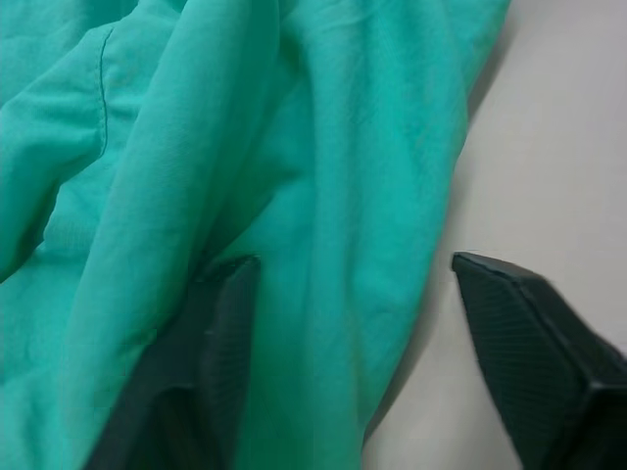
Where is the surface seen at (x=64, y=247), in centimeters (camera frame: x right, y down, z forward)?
(-7.3, 0.4, 11.1)

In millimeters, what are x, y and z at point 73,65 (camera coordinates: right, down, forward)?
(-73, -52, 116)

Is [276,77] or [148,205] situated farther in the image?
[276,77]

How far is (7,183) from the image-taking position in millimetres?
106

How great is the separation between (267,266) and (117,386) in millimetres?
46

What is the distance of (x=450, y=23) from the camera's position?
120 mm

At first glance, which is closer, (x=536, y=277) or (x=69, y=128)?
(x=536, y=277)

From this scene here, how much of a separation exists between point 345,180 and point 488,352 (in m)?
0.053

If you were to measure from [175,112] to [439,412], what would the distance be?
0.096 m

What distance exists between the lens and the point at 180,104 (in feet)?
0.270

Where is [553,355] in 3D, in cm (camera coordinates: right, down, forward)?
(4.0, 2.0, 6.4)

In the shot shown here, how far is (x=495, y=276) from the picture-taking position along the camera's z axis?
0.081m

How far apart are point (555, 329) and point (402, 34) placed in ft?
0.295

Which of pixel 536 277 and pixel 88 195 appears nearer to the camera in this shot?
pixel 536 277

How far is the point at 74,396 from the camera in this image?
0.225 feet

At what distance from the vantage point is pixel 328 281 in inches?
3.75

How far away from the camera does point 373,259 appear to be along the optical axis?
9.9cm

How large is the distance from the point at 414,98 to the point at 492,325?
0.064 metres

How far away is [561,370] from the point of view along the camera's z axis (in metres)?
0.063

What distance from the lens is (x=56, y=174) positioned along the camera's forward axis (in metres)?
0.114
